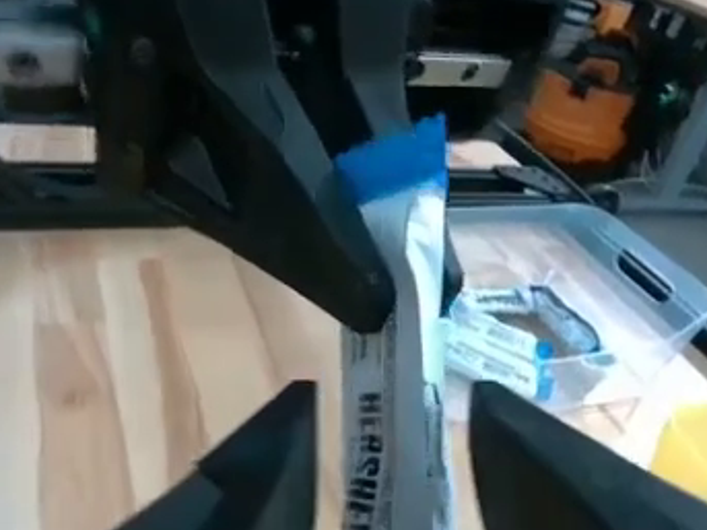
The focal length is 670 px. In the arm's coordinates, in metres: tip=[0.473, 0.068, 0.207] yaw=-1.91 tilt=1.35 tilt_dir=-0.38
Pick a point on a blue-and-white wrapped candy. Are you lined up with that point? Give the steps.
Blue-and-white wrapped candy: at (392, 434)
Spot straight below the gripper: (411, 419)
Gap right in the image ≈ -0.003 m
Gap up in the image ≈ -0.001 m
Image right, in the arm's axes = (cos(yaw), sin(yaw)) = (cos(-1.91), sin(-1.91)) = (-0.333, -0.943)
Image up, in the arm's axes = (-sin(yaw), cos(yaw)) = (0.943, -0.333)
Move = gap right · image right + gap up · image up = -0.003 · (-0.333, -0.943) + (-0.001) · (0.943, -0.333) = (0.000, 0.003) m
New position = tip + move = (0.473, 0.068) + (0.000, 0.003) = (0.473, 0.071) m
Length of the move = √(0.000² + 0.003²) = 0.003 m
Lined up (within 0.02 m)? 0.003 < 0.02, so yes
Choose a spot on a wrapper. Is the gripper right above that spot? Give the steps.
Wrapper: at (382, 174)
Spot straight below the gripper: (411, 419)
Gap right in the image ≈ -0.009 m
Gap up in the image ≈ 0.031 m
Image right, in the arm's axes = (cos(yaw), sin(yaw)) = (cos(-1.91), sin(-1.91)) = (-0.333, -0.943)
Image up, in the arm's axes = (-sin(yaw), cos(yaw)) = (0.943, -0.333)
Move = gap right · image right + gap up · image up = -0.009 · (-0.333, -0.943) + 0.031 · (0.943, -0.333) = (0.032, -0.002) m
New position = tip + move = (0.473, 0.068) + (0.032, -0.002) = (0.505, 0.066) m
Length of the move = √(0.032² + (-0.002)²) = 0.032 m
Lined up (within 0.02 m)? 0.032 ≥ 0.02, so no
